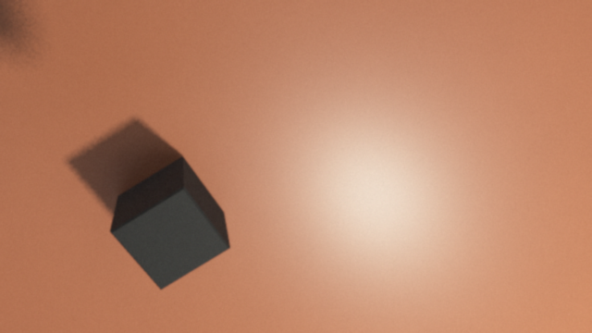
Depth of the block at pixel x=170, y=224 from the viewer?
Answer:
Approx. 19.9 centimetres.
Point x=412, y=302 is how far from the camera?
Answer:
Approx. 27.8 centimetres.
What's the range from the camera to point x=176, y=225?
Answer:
Approx. 19.9 centimetres.
